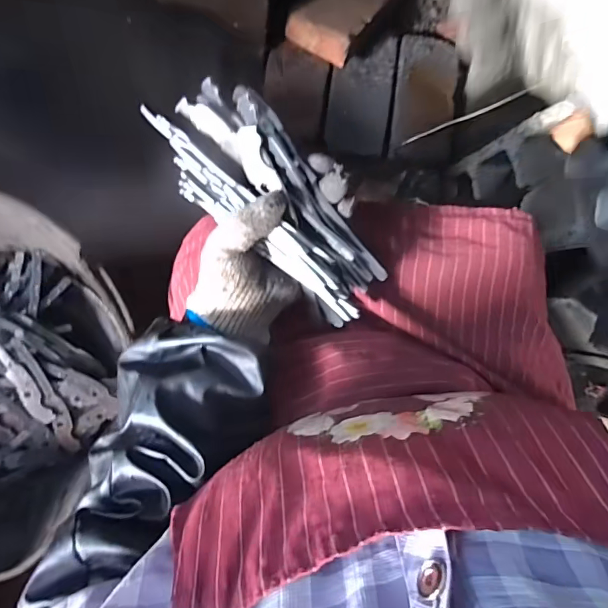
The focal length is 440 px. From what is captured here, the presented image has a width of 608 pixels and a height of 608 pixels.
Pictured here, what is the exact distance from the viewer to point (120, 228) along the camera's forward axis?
1084mm

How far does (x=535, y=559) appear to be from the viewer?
174 millimetres

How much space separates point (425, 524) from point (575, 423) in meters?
0.120

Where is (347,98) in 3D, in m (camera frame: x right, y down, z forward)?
(0.079, -0.375, 0.811)

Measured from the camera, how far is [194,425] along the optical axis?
314 millimetres

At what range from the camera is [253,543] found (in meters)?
0.212

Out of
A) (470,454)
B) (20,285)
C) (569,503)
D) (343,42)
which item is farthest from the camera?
(343,42)

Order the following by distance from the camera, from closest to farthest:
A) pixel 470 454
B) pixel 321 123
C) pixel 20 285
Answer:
pixel 470 454, pixel 20 285, pixel 321 123

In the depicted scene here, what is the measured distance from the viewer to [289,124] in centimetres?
80.0

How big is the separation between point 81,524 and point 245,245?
210 mm

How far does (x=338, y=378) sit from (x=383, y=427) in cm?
12.5

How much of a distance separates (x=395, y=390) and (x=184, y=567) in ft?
0.679

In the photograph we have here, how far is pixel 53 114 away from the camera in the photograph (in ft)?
3.087

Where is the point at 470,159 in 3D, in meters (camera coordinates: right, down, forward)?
(0.284, -0.246, 0.759)

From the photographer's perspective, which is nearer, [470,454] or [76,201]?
[470,454]

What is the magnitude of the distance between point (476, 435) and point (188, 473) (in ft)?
0.618

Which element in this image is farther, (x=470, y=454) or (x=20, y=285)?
(x=20, y=285)

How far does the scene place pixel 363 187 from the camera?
0.839 m

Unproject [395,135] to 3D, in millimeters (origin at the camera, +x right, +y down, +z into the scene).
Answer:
(172, -318, 837)

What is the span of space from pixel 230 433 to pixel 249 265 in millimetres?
125

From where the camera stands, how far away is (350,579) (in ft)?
0.627

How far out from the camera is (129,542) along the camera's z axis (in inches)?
11.12

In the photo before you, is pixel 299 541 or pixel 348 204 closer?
pixel 299 541
